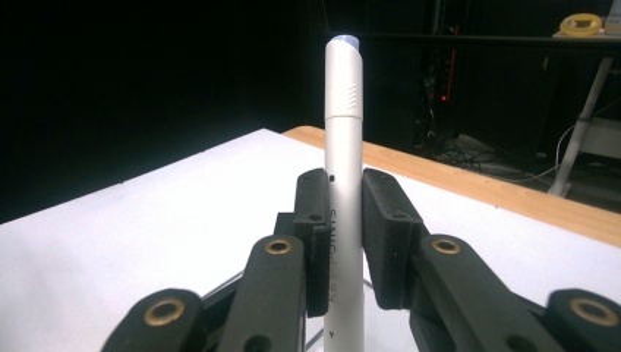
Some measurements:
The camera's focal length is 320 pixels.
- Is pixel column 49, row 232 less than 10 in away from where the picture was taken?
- no
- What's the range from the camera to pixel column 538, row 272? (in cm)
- about 25.7 cm
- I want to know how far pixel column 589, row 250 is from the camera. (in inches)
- about 10.8 in
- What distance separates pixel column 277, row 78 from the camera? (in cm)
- about 104.5 cm
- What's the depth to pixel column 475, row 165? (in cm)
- about 181.7 cm
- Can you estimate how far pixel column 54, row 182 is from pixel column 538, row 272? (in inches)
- about 29.4 in
